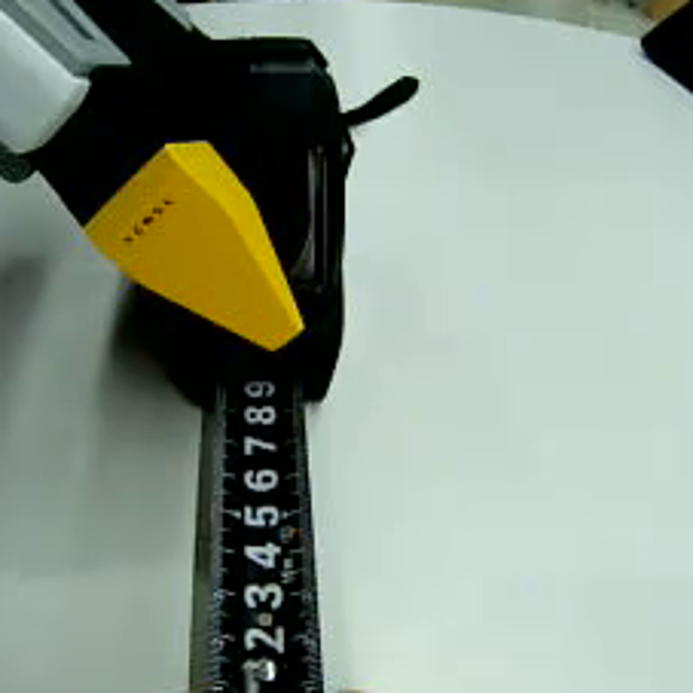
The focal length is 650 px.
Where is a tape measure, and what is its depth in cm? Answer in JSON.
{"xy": [257, 651], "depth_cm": 11.6}
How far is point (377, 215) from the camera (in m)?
0.251
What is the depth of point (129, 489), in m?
0.167
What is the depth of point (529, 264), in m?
0.231
